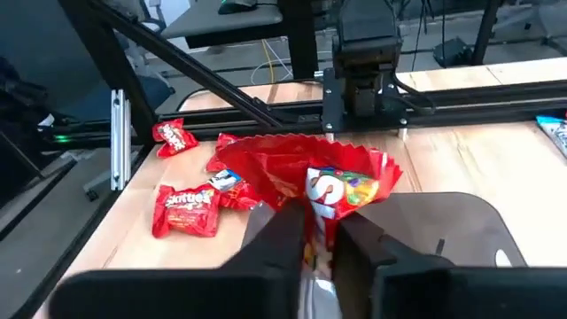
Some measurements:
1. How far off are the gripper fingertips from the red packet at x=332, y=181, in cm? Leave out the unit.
2.4
